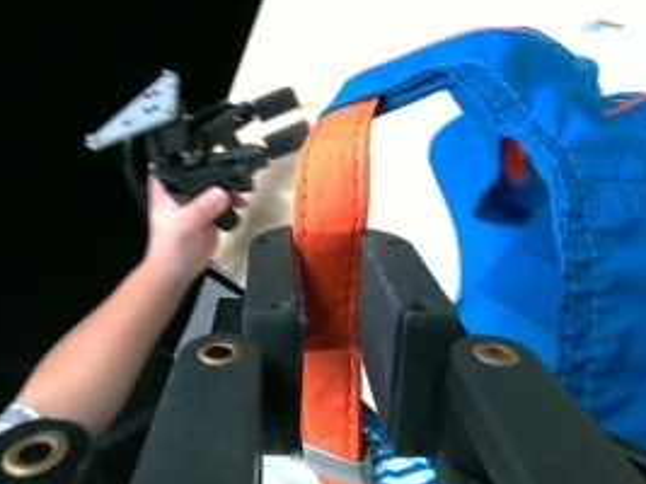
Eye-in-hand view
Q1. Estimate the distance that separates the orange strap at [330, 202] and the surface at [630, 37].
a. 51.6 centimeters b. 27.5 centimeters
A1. b.

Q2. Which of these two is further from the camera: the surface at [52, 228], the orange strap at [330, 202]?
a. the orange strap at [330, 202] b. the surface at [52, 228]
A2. b.

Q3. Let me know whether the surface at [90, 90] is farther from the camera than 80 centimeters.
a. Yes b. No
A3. a.

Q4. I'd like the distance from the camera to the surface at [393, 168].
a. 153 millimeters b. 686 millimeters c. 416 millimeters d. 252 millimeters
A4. c.

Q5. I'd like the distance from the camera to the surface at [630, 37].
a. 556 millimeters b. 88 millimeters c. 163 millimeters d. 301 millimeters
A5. d.

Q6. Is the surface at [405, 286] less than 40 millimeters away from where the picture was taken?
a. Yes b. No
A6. b.

